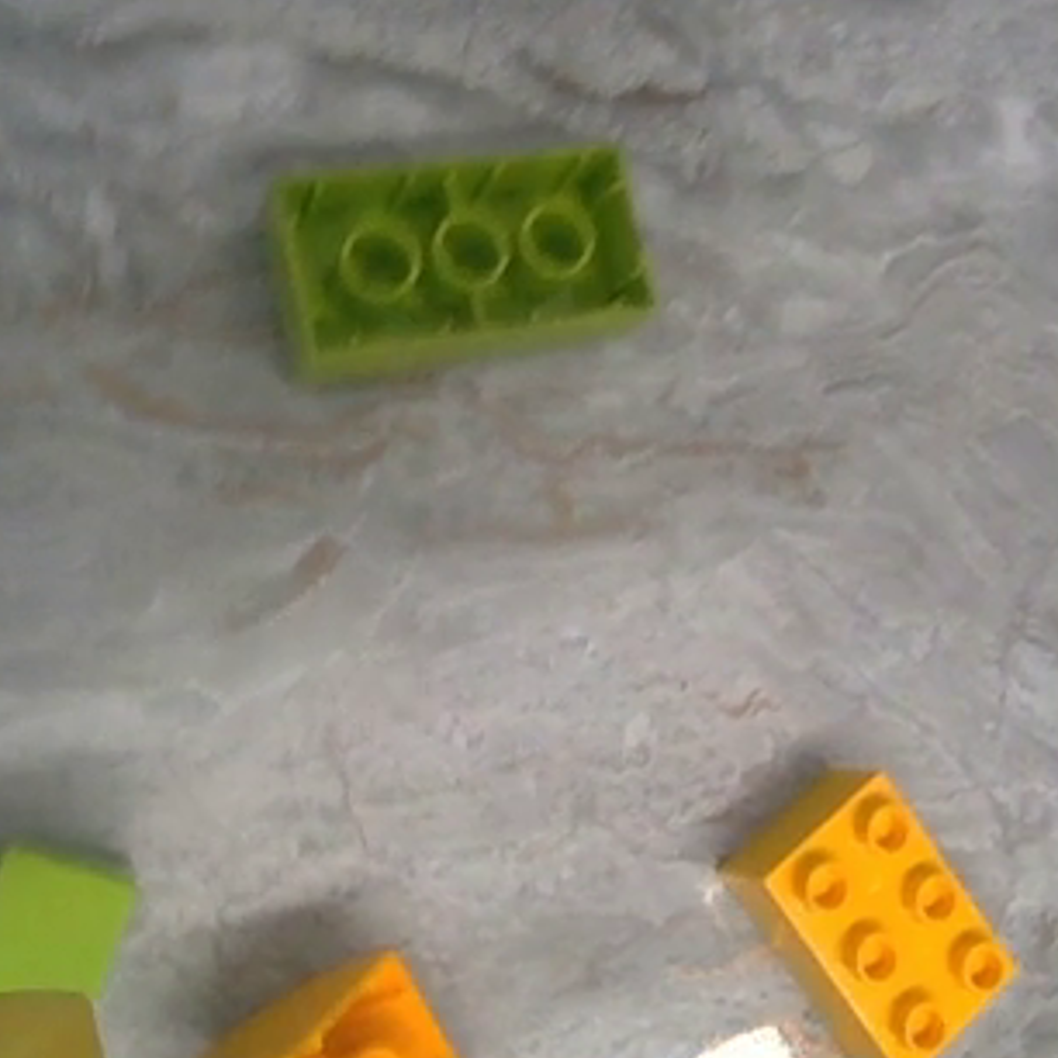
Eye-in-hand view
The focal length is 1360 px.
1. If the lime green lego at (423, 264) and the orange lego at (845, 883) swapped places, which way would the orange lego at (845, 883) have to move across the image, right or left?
left
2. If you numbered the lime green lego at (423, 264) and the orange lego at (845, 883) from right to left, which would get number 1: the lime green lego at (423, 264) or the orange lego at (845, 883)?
the orange lego
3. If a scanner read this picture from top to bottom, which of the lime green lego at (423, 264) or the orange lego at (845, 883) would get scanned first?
the lime green lego
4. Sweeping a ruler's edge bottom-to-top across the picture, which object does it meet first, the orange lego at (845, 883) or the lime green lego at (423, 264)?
the orange lego
